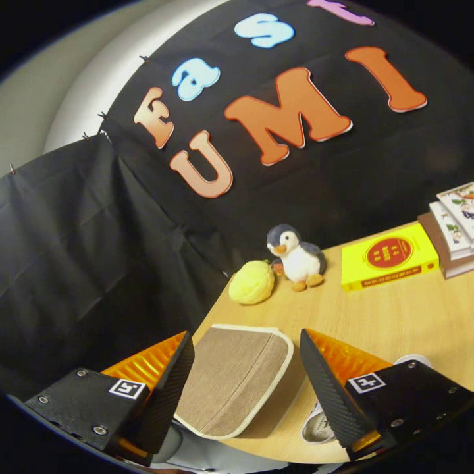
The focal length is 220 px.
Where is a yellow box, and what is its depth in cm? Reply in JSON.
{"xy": [395, 255], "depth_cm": 46.1}
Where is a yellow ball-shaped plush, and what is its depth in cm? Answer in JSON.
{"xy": [251, 285], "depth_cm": 67.8}
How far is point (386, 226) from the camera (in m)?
0.651
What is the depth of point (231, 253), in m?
1.196
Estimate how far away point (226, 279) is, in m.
1.291
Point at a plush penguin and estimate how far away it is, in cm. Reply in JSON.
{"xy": [301, 259], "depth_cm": 61.7}
